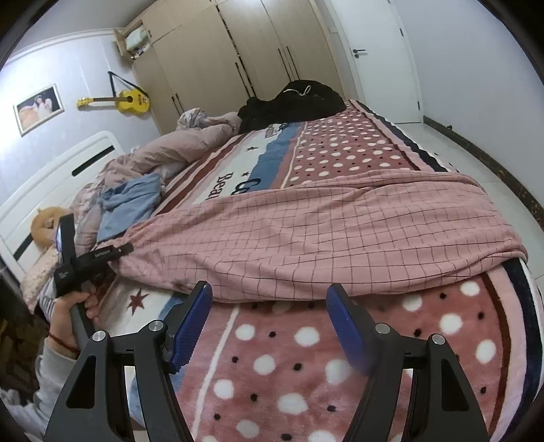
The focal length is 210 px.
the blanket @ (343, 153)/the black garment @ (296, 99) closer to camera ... The blanket
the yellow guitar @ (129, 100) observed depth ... 1.62 meters
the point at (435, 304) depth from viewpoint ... 0.12 meters
